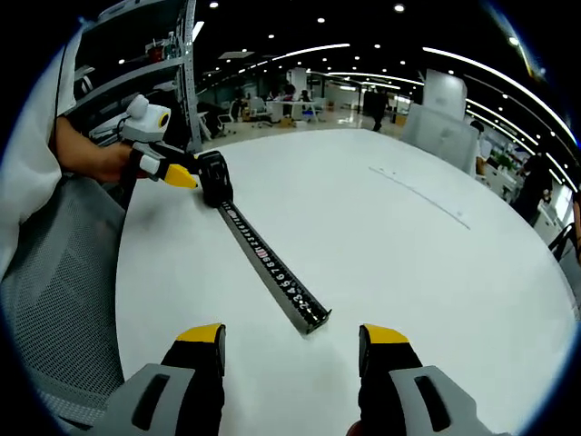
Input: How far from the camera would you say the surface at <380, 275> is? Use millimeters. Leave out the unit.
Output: 193
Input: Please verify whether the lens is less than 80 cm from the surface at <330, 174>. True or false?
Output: True
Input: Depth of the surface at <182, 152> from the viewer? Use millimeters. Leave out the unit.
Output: 286
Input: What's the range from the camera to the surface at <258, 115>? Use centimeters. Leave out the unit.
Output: 427
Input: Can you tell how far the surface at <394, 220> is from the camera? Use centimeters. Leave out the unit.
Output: 26
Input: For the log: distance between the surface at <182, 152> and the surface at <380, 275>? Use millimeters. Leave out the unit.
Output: 366
